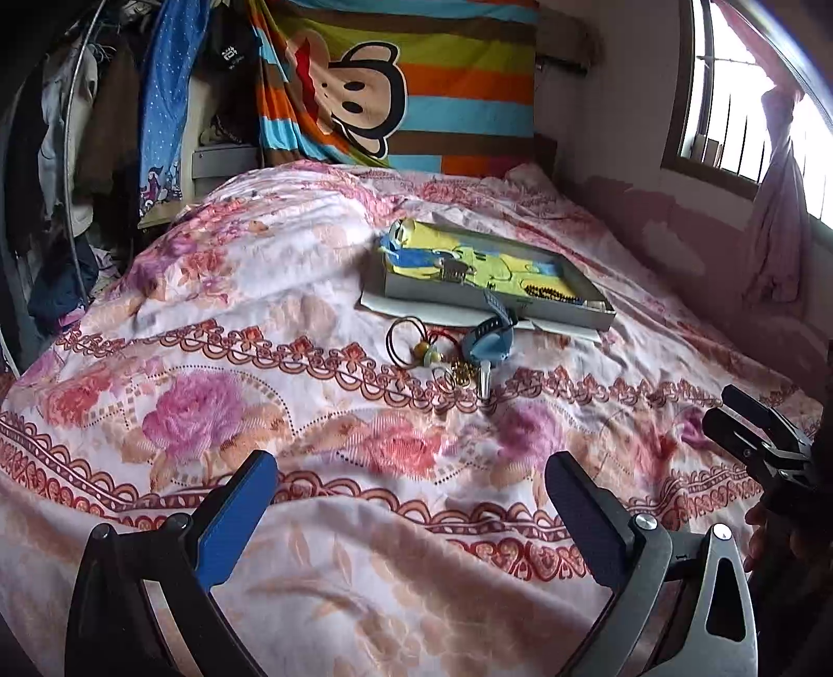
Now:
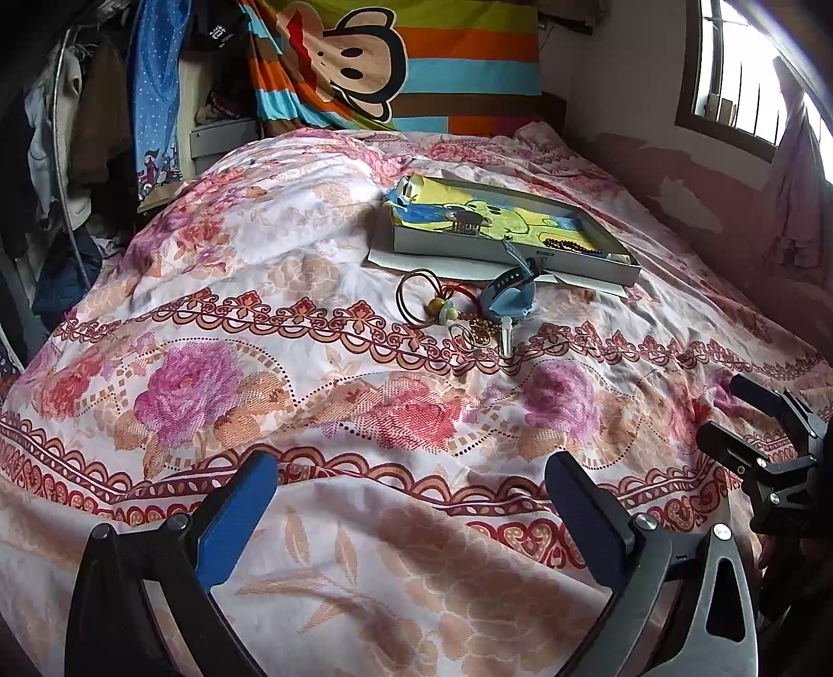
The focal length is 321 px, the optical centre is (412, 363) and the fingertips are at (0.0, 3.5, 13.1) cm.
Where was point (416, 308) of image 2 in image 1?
[403, 351]
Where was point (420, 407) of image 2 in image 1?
[405, 441]
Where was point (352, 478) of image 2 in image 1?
[348, 498]
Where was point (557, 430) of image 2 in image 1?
[526, 464]
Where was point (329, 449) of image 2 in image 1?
[326, 473]
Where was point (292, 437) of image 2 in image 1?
[294, 461]
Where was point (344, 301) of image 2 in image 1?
[339, 342]
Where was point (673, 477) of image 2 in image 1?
[636, 505]
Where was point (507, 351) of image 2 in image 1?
[485, 393]
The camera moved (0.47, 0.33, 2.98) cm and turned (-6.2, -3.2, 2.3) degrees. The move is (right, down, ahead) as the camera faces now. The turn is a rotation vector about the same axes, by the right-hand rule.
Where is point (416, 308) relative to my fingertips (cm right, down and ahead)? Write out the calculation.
Same point in image 1: (403, 351)
Lens distortion: small
Without the rotation = (403, 351) rotated by (6.2, 3.2, -2.3) degrees = (420, 316)
Parallax in y = 316 - 308 = 8 px, too small to triangulate
Estimated depth ≈ 29.9 cm
Right of the camera = (x - centre x) * depth / focal length = (416 - 412) * 29.9 / 321 = 0.4 cm
Down from the camera = (y - centre y) * depth / focal length = (308 - 363) * 29.9 / 321 = -5.1 cm
Offset = (right, down, depth) - fingertips = (0.4, -5.1, 29.9) - (0.0, 3.5, 13.1) = (0.4, -8.6, 16.8) cm
Between the fingers? no
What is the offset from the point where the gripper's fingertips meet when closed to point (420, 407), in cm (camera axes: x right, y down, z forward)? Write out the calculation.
Same point in image 1: (405, 441)
Lens distortion: small
Without the rotation = (405, 441) rotated by (6.2, 3.2, -2.3) degrees = (425, 405)
Parallax in x = 425 - 420 = 5 px, too small to triangulate
Estimated depth ≈ 19.7 cm
Right of the camera = (x - centre x) * depth / focal length = (420 - 412) * 19.7 / 321 = 0.5 cm
Down from the camera = (y - centre y) * depth / focal length = (407 - 363) * 19.7 / 321 = 2.7 cm
Offset = (right, down, depth) - fingertips = (0.5, 2.7, 19.7) - (0.0, 3.5, 13.1) = (0.5, -0.8, 6.6) cm
Between the fingers? no
